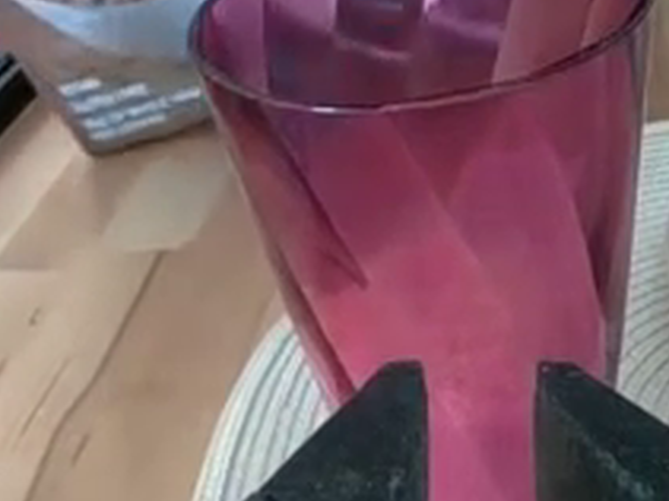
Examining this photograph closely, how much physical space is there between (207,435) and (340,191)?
181 millimetres

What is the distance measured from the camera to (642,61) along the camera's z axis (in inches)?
7.10

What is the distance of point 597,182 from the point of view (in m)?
0.18

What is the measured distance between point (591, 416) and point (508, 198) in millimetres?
90

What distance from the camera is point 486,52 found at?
0.782ft

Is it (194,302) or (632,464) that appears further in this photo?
(194,302)

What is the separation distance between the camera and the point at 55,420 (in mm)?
358

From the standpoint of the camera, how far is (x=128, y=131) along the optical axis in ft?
1.65

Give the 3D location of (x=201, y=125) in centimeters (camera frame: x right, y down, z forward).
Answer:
(-6.5, -6.2, 51.1)

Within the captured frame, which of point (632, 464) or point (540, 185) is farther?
point (540, 185)

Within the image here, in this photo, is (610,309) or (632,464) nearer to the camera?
(632,464)

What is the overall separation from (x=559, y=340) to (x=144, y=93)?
331 millimetres

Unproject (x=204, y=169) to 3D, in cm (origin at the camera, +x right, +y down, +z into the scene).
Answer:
(-5.9, -3.7, 47.6)

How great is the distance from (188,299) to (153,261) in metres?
0.03

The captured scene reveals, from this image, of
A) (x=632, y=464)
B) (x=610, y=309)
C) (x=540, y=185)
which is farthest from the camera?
(x=610, y=309)

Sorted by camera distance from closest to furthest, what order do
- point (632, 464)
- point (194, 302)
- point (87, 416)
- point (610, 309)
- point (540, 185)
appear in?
point (632, 464), point (540, 185), point (610, 309), point (87, 416), point (194, 302)

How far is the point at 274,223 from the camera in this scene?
19.4cm

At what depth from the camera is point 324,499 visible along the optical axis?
7.4 cm

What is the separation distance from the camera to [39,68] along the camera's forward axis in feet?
1.58

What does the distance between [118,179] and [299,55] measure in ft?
0.88

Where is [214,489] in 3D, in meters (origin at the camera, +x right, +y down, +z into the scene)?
(-0.036, 0.073, 0.316)

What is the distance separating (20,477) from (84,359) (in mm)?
55

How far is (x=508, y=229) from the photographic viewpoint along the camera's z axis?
0.18 metres
